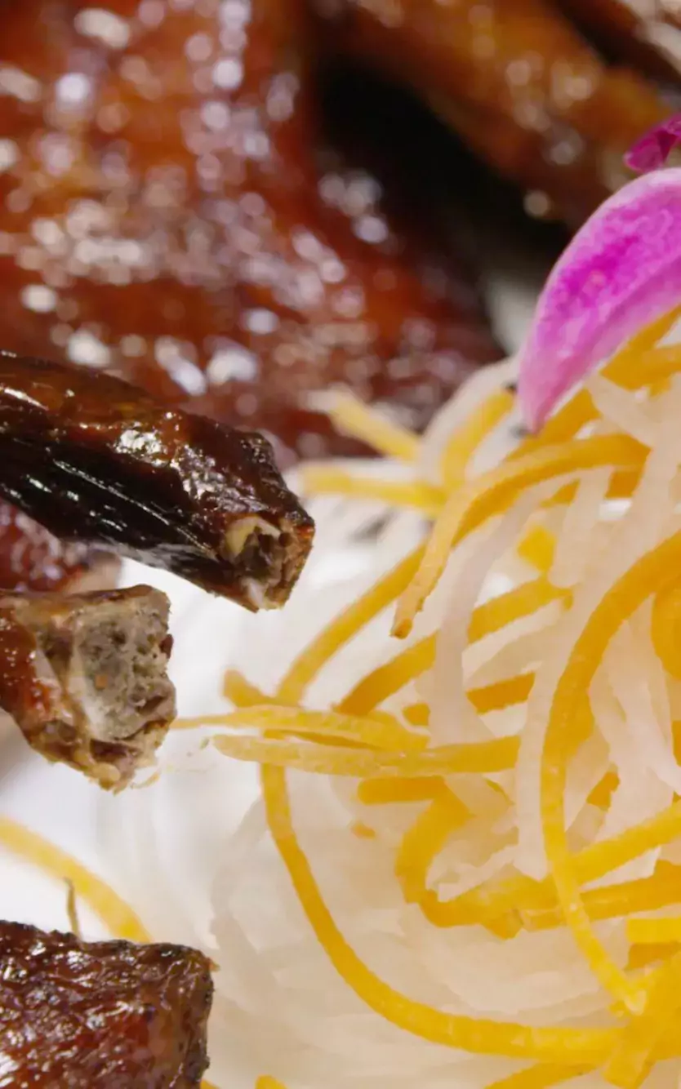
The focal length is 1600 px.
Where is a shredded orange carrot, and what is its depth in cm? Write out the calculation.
Position in the image: (399, 1002)
Endpoints: (264, 806), (595, 1064)
Apparent size = sqrt((595 - 264)^2 + (1064 - 806)^2) = 420 px
Real size ≈ 3.8 cm
Depth = focal length * real size / apparent size = 1600 * 3.8 / 420 = 14.5 cm
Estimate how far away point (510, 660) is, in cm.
15.9
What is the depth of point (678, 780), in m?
0.146
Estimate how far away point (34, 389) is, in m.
0.142
